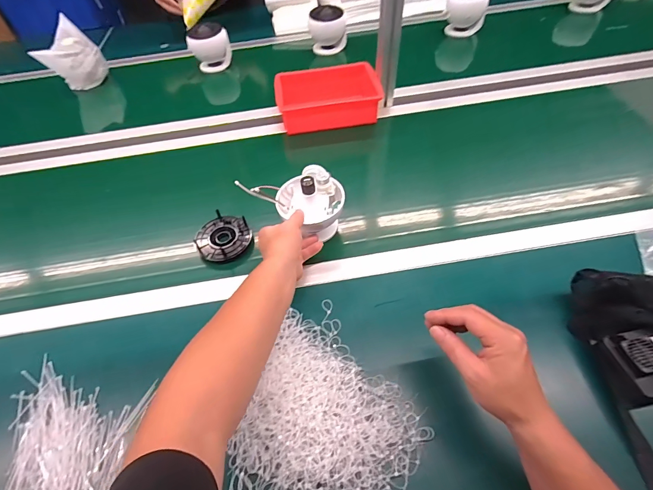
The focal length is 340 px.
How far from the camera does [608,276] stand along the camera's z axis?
479mm

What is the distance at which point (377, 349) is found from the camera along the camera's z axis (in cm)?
52.5

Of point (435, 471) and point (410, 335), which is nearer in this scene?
point (435, 471)

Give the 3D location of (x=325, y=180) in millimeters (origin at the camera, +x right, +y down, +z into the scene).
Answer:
(-2, -111, 592)

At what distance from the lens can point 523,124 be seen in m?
0.823

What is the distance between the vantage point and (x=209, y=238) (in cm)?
62.2

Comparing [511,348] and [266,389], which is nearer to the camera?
[511,348]

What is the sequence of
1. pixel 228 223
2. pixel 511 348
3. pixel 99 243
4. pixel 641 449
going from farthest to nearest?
1. pixel 99 243
2. pixel 228 223
3. pixel 641 449
4. pixel 511 348

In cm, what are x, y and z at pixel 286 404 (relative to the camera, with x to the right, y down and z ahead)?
(-5.1, 19.9, 42.6)

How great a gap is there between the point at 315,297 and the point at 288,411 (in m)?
0.179

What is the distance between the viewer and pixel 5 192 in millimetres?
1144

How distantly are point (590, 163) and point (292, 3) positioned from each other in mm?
1052

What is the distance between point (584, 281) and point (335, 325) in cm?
35.7

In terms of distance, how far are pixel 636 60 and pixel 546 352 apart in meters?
0.693

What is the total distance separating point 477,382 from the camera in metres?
0.347

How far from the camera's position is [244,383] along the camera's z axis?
1.183ft

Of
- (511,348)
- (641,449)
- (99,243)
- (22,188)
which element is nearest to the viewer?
(511,348)

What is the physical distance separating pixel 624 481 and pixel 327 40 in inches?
45.95

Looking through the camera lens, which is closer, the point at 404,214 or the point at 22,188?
the point at 404,214

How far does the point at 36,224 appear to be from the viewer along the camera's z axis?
4.130 feet

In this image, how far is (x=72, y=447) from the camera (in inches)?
16.80

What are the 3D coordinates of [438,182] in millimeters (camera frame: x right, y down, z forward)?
(317, -179, 991)

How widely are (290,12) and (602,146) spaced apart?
102.5cm
